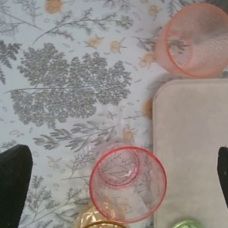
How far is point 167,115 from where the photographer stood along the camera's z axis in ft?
1.342

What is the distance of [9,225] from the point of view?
12.2cm

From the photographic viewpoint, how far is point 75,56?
1.288 ft

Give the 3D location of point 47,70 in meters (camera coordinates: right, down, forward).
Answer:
(-0.085, -0.056, 0.390)

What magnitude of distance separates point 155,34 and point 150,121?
11.6 cm

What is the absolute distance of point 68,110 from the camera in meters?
0.397

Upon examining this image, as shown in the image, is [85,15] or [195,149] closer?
[85,15]

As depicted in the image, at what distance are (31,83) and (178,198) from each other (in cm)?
25.3

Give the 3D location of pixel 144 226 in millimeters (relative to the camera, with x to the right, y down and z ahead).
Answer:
(42, 158, 421)

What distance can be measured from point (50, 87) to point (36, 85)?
0.058 feet

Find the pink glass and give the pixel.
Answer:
[127,183]

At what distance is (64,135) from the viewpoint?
399mm

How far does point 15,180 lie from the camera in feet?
0.421

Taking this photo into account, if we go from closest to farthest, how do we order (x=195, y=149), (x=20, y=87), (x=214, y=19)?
(x=214, y=19) → (x=20, y=87) → (x=195, y=149)

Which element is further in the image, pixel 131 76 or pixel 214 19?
pixel 131 76

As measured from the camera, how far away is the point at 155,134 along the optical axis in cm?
40.3

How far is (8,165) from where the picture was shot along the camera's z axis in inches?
4.73

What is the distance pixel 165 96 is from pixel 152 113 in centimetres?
3.0
